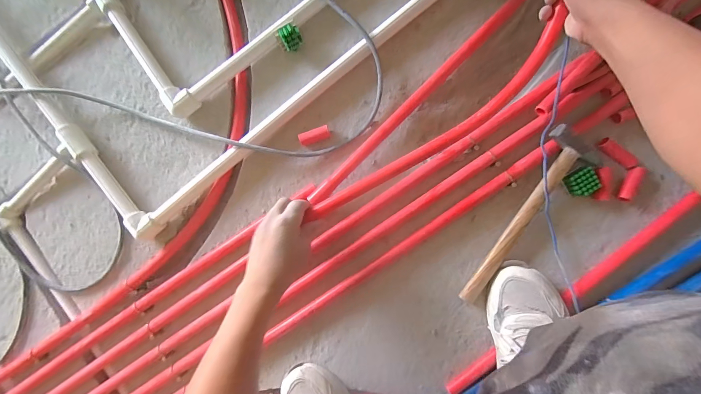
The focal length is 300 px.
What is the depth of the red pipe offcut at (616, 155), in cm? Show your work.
Opposite edges: (600, 140), (636, 166)
True span: about 7.3 cm
Apparent span = sqrt((636 - 600)^2 + (166 - 140)^2) = 44 px
Depth = focal length * true span / apparent span = 300 * 7.3 / 44 = 49.8 cm
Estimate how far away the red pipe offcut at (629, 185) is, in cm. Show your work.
Opposite edges: (639, 166), (623, 200)
True span: about 6.0 cm
Apparent span = sqrt((639 - 623)^2 + (200 - 166)^2) = 38 px
Depth = focal length * true span / apparent span = 300 * 6.0 / 38 = 47.4 cm
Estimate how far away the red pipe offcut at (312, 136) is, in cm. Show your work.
Opposite edges: (299, 141), (330, 130)
True span: about 5.6 cm
Apparent span = sqrt((330 - 299)^2 + (141 - 130)^2) = 33 px
Depth = focal length * true span / apparent span = 300 * 5.6 / 33 = 50.9 cm
